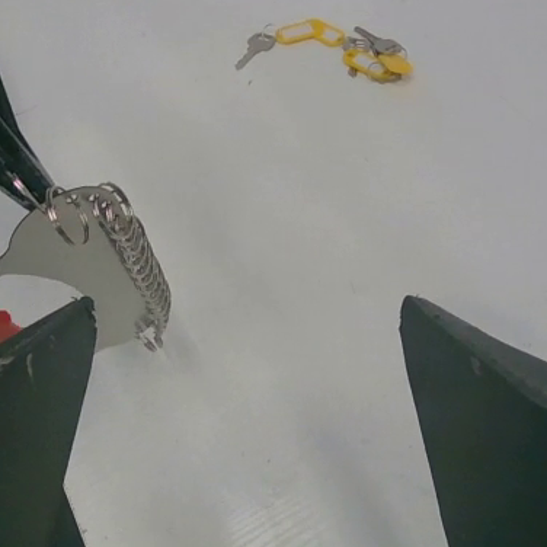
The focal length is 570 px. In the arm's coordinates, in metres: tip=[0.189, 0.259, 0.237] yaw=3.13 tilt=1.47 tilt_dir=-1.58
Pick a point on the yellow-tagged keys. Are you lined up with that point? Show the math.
Yellow-tagged keys: pixel (345, 42)
Where the gripper would land if it went straight down: (273, 483)
Offset right in the image: about 0.077 m
Offset up in the image: about 0.386 m
Image right, in the arm's axes = (cos(yaw), sin(yaw)) = (cos(3.13), sin(3.13)) = (-1.000, 0.012)
Image up, in the arm's axes = (-sin(yaw), cos(yaw)) = (-0.012, -1.000)
Move = offset right * image right + offset up * image up = 0.077 * (-1.000, 0.012) + 0.386 * (-0.012, -1.000) = (-0.082, -0.385) m
New position = tip + move = (0.189, 0.259) + (-0.082, -0.385) = (0.107, -0.126) m
Length of the move = sqrt((-0.082)^2 + (-0.385)^2) = 0.394 m
Lined up (within 0.02 m)? 0.394 >= 0.02, so no
